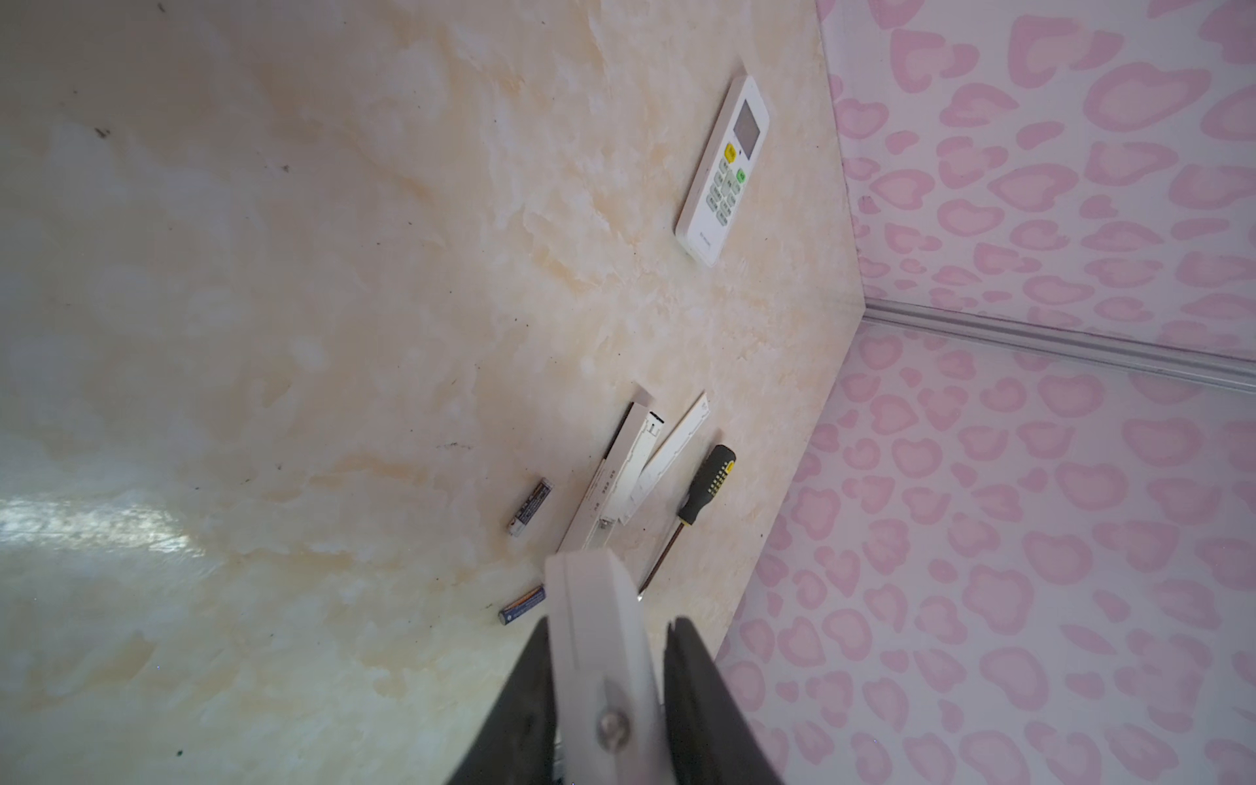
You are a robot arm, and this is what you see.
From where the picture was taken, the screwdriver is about 48.5 cm away.
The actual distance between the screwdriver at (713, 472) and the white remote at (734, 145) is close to 30.0 cm.
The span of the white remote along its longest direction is 13.7 cm.
